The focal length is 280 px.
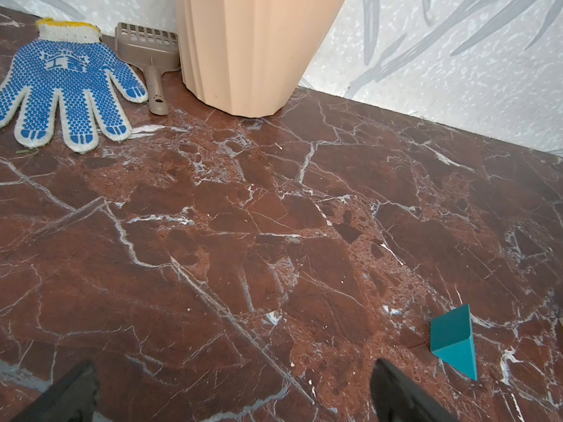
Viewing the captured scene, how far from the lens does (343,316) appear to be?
246 mm

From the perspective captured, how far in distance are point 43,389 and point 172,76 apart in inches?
13.71

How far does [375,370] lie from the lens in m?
0.101

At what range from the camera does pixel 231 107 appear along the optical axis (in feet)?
1.117

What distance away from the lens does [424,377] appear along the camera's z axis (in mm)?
241

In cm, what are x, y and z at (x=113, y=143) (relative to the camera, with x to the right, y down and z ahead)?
(-17.0, -6.4, 25.8)

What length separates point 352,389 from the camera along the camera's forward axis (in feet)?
0.695

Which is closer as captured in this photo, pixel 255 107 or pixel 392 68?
pixel 255 107

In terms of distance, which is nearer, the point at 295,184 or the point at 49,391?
the point at 49,391

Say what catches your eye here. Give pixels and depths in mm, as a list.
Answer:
- teal wedge block (454,341): 242 mm
- small beige scoop (151,53): 341 mm

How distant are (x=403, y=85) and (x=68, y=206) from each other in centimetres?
55.1

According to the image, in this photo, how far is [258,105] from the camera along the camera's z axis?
0.349 meters

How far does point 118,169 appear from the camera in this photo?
0.793ft

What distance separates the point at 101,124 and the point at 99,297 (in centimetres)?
17.4

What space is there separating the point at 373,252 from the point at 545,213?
0.348 m

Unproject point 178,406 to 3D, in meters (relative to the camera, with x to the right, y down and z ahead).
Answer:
(-0.063, 0.112, 0.161)

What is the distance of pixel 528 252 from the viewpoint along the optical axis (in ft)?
1.332

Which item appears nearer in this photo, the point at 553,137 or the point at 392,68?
the point at 392,68
